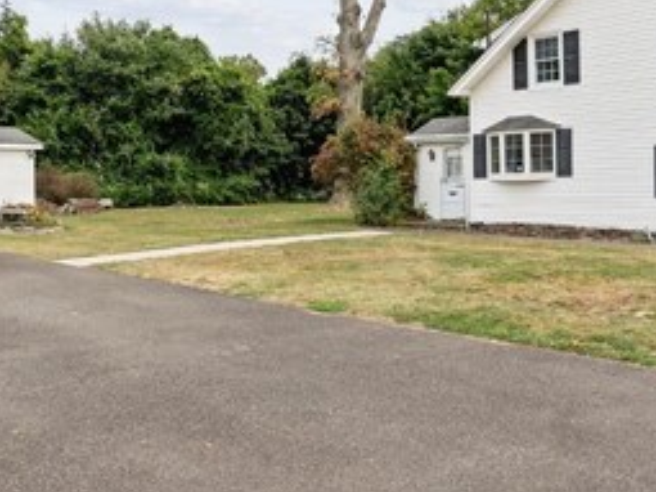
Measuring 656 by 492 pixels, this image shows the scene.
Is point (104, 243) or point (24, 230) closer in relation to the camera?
point (104, 243)

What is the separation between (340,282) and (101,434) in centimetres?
627

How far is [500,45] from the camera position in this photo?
1872cm

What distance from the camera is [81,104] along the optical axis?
26954mm

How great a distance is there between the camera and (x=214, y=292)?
10.1 metres

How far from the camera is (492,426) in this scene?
191 inches

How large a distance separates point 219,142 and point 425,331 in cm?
2284

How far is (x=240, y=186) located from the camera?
3026 centimetres

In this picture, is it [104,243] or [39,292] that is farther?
[104,243]

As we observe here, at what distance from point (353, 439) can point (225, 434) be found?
758 millimetres

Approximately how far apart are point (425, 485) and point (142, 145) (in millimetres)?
25488

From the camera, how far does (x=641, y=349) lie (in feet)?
22.4

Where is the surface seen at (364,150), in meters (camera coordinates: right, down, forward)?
(0.96, -2.67, 21.33)

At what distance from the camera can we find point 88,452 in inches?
173

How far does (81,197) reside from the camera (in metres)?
25.4

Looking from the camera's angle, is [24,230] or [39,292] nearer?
[39,292]

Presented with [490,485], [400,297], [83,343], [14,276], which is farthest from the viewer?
[14,276]

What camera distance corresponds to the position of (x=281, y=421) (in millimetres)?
4948

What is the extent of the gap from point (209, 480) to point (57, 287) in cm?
712

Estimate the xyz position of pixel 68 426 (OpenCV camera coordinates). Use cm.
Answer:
(-159, 108, 483)

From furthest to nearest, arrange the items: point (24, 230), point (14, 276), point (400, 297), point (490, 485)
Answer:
point (24, 230) > point (14, 276) > point (400, 297) > point (490, 485)

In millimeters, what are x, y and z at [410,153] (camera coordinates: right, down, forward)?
(2220, -2595, 21305)

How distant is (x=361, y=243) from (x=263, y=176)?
52.7ft
